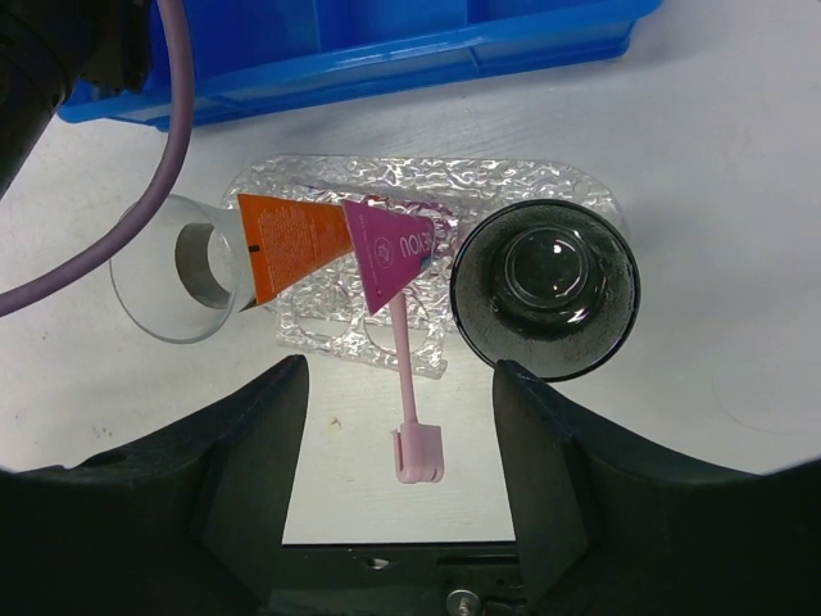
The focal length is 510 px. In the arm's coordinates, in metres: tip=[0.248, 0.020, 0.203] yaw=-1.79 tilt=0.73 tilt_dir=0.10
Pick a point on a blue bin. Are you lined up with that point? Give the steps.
Blue bin: pixel (468, 44)
Going straight down, the gripper lands at: (453, 312)
Offset right in the picture ≈ 0.000 m
Offset up in the picture ≈ 0.126 m
Picture right, in the arm's axes = (cos(yaw), sin(yaw)) = (cos(-1.79), sin(-1.79)) = (-0.217, -0.976)
Picture up, in the arm's axes = (-sin(yaw), cos(yaw)) = (0.976, -0.217)
Move = offset right × picture right + offset up × picture up = 0.000 × (-0.217, -0.976) + 0.126 × (0.976, -0.217) = (0.123, -0.027) m
Target = tip + move = (0.248, 0.020) + (0.123, -0.027) = (0.371, -0.007) m
Distance to move = √(0.123² + (-0.027)²) = 0.126 m
Lined up (within 0.02 m)? 0.126 ≥ 0.02, so no
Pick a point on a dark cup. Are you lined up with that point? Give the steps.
Dark cup: pixel (545, 289)
Going straight down, the gripper lands at: (453, 312)
Offset right in the picture ≈ 0.042 m
Offset up in the picture ≈ 0.001 m
Picture right, in the arm's axes = (cos(yaw), sin(yaw)) = (cos(-1.79), sin(-1.79)) = (-0.217, -0.976)
Picture up, in the arm's axes = (-sin(yaw), cos(yaw)) = (0.976, -0.217)
Move = offset right × picture right + offset up × picture up = 0.042 × (-0.217, -0.976) + 0.001 × (0.976, -0.217) = (-0.008, -0.041) m
Target = tip + move = (0.248, 0.020) + (-0.008, -0.041) = (0.240, -0.021) m
Distance to move = √((-0.008)² + (-0.041)²) = 0.042 m
Lined up (within 0.02 m)? 0.042 ≥ 0.02, so no
